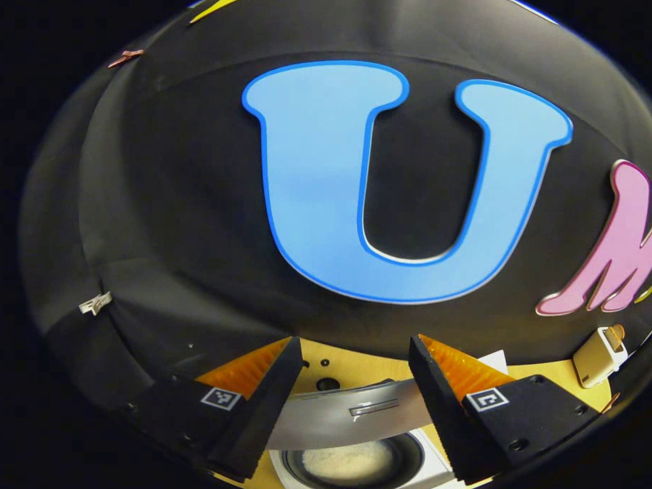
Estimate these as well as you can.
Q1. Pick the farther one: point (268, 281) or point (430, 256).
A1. point (268, 281)

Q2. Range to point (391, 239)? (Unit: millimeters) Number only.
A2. 243

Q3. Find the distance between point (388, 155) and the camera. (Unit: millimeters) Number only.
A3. 194

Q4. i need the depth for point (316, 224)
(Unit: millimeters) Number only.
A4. 258

